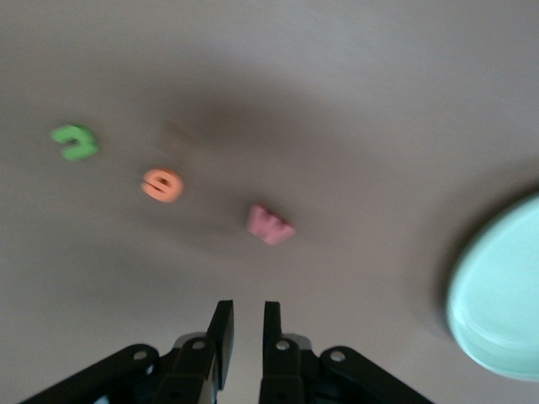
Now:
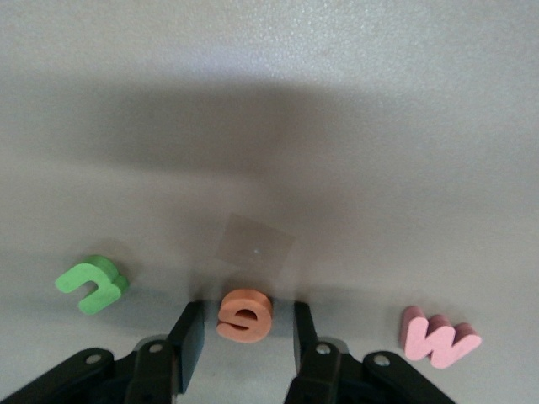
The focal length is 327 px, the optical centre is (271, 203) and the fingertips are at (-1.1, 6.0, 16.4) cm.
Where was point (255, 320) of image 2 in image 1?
[169, 187]
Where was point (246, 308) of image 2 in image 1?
[164, 178]
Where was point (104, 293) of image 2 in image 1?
[83, 149]
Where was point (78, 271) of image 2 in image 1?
[68, 129]
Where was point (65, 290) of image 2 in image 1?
[56, 140]
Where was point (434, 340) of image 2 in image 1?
[267, 224]
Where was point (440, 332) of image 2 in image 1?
[271, 220]
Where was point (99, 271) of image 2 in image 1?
[84, 134]
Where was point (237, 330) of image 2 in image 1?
[157, 191]
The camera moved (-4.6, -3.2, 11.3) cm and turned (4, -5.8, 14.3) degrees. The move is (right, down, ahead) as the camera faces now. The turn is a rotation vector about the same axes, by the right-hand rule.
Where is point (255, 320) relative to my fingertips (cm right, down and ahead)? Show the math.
In image 1: (169, 187)
Lens distortion: small
With the camera's turn undone = (169, 187) rotated by (-4, 5.8, -14.3) degrees = (206, 231)
Parallax in y = 231 - 320 = -89 px
Pixels from centre = 231 - 203 = 28 px
Depth = (focal length * move down - pixels from centre * move ahead) / parallax = (327 * (-3.2) - 28 * 11.3) / (-89) = (-1046.4 - 316.4) / (-89) = -1362.8 / (-89) = 15.3 cm
Right of the camera = (x - centre x) * depth / focal length = (255 - 271) * 15.3 / 327 = -0.7 cm
Down from the camera = (y - centre y) * depth / focal length = (320 - 203) * 15.3 / 327 = 5.5 cm
From the fingertips = (right, down, depth) - fingertips = (-0.7, 5.5, 15.3) - (-1.1, 6.0, 16.4) = (0.4, -0.5, -1.1) cm
Would the fingertips close on that exact spot? yes
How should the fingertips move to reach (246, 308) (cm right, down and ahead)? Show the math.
In image 1: (164, 178)
Lens distortion: small
With the camera's turn undone = (164, 178) rotated by (-4, 5.8, -14.3) degrees = (199, 223)
Parallax in y = 223 - 308 = -85 px
Pixels from centre = 223 - 203 = 20 px
Depth = (focal length * move down - pixels from centre * move ahead) / parallax = (327 * (-3.2) - 20 * 11.3) / (-85) = (-1046.4 - 226) / (-85) = -1272.4 / (-85) = 15.0 cm
Right of the camera = (x - centre x) * depth / focal length = (246 - 271) * 15.0 / 327 = -1.1 cm
Down from the camera = (y - centre y) * depth / focal length = (308 - 203) * 15.0 / 327 = 4.8 cm
From the fingertips = (right, down, depth) - fingertips = (-1.1, 4.8, 15.0) - (-1.1, 6.0, 16.4) = (0.0, -1.2, -1.4) cm
Would the fingertips close on that exact spot? maybe
